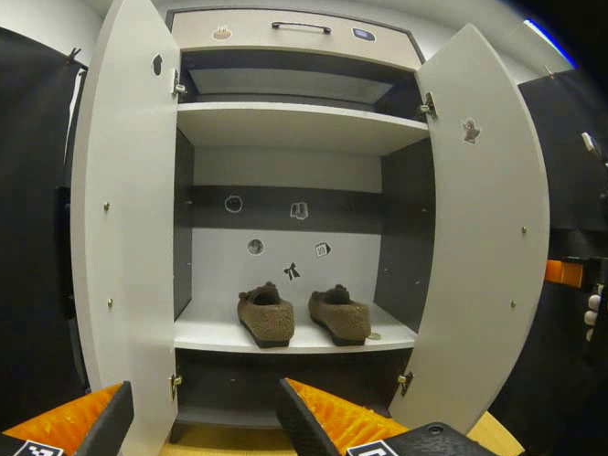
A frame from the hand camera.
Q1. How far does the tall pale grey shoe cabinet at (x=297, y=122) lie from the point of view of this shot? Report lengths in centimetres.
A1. 53.3 centimetres

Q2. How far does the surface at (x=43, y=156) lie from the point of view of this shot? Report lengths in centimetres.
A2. 68.2 centimetres

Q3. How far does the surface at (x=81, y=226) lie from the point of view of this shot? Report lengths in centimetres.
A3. 17.8 centimetres

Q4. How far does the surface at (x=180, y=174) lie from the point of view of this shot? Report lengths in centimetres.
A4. 55.9 centimetres

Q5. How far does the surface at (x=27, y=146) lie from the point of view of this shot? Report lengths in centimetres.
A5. 60.5 centimetres

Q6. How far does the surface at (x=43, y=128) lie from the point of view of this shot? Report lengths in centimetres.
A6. 66.2 centimetres

